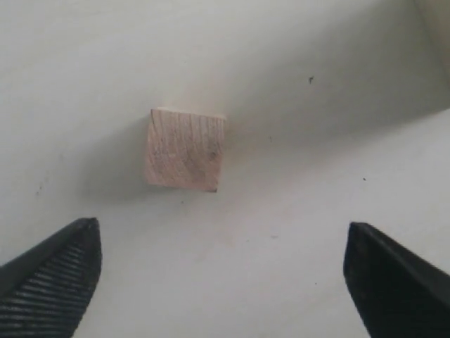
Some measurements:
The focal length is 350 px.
Figure out whether the small wood cube near <185, 142> lies left or right of the hand.
left
up or down in the picture so the gripper points at the small wood cube near <185, 142>
up
By how much should the gripper move forward to bring its tips level with the small wood cube near <185, 142> (centimeters)?
6.7
